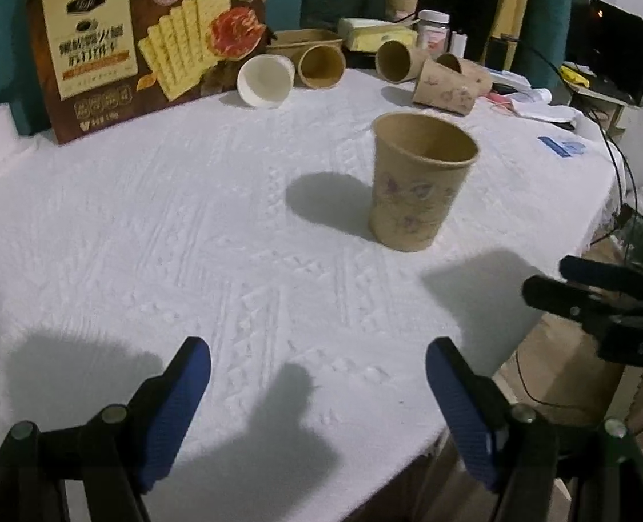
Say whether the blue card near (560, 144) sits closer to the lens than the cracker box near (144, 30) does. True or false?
False
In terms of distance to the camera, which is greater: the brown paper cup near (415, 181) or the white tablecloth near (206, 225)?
The white tablecloth
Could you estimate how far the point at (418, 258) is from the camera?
Roughly 0.253 m
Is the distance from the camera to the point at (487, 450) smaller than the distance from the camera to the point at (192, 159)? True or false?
True
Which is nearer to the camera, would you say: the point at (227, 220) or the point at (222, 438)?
The point at (222, 438)
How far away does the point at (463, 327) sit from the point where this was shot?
Roughly 0.214 m
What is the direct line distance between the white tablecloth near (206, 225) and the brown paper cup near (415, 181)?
Roughly 0.160 m
